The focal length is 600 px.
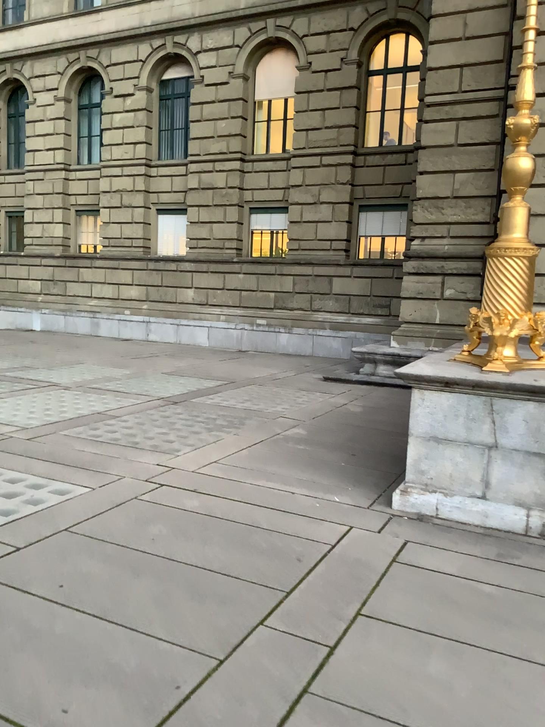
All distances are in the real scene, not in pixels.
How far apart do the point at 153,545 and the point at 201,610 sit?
86 cm

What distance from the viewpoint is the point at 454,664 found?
2.81m

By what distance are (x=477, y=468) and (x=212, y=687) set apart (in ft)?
9.32

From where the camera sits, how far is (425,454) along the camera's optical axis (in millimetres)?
4828

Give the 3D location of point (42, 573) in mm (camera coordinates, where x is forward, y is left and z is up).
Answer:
(3457, 1313, -1251)

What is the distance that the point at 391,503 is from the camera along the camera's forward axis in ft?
15.9

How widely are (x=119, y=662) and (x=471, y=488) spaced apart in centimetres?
302

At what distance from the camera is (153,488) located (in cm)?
492

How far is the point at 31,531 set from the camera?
4.03 m

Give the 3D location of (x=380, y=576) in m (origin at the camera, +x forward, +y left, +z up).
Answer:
(3.67, -0.66, -1.34)

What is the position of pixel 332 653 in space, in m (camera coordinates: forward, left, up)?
(2.85, -0.29, -1.41)

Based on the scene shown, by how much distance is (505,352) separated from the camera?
186 inches

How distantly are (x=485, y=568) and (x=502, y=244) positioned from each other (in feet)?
8.19

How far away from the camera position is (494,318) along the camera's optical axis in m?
4.81

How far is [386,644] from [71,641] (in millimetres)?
1503

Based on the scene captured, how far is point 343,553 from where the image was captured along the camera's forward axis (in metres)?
3.96

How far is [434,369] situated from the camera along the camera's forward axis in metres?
4.77
